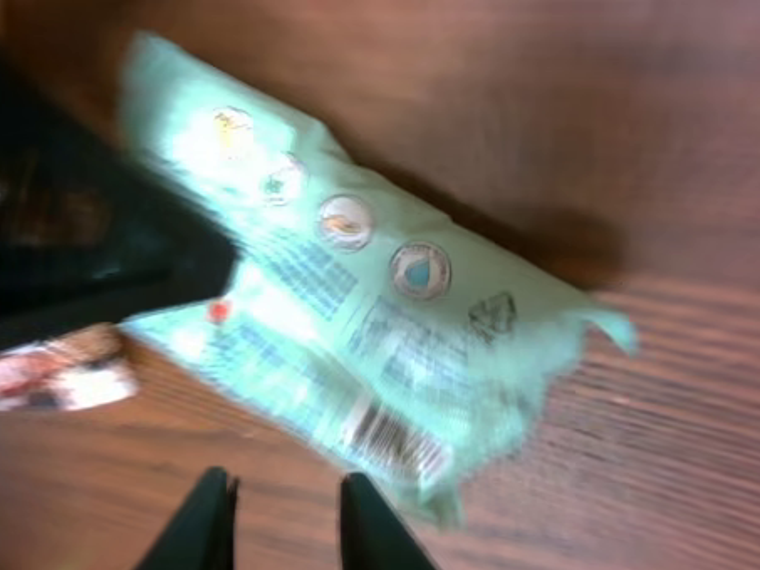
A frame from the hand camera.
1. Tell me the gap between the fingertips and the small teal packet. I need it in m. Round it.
0.04
